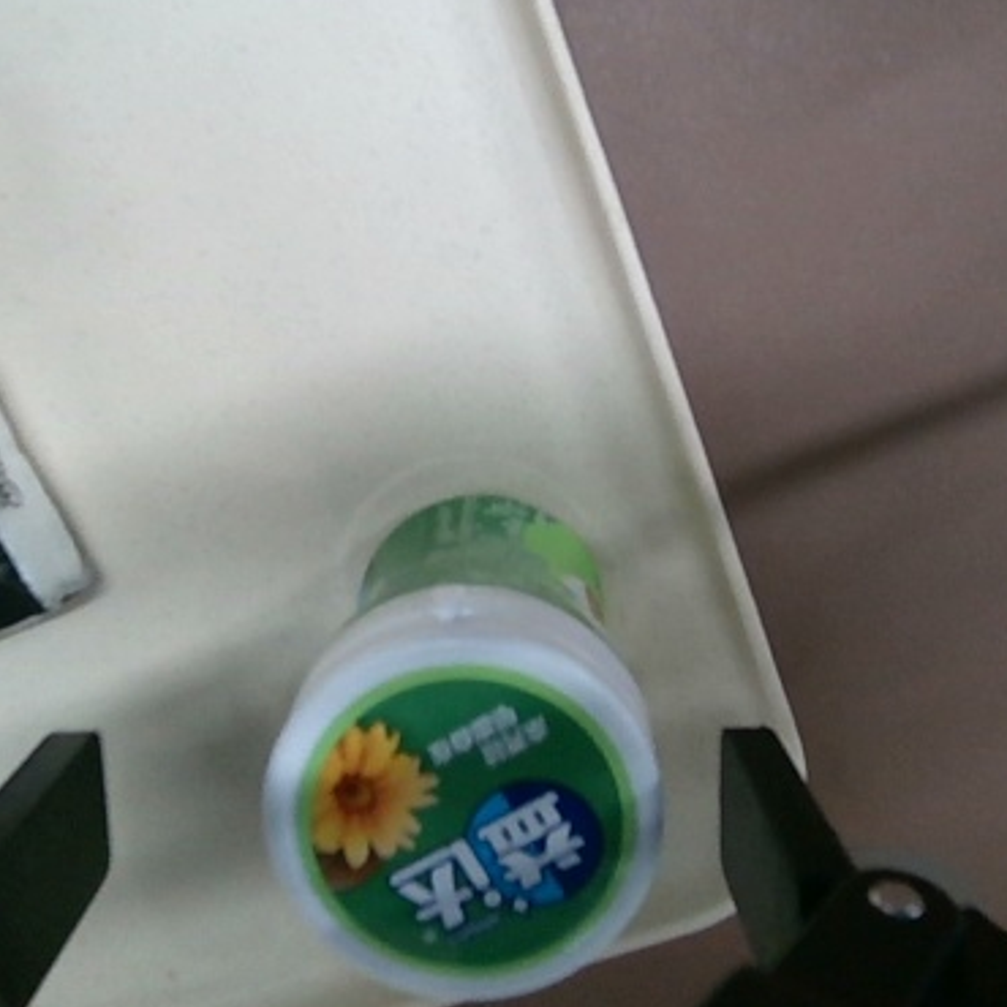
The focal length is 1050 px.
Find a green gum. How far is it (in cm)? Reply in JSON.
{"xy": [461, 790], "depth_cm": 14.0}
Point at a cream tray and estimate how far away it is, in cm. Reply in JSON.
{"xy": [287, 134], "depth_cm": 20.9}
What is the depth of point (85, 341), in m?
0.216
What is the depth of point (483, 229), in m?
0.210
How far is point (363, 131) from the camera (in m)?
0.209
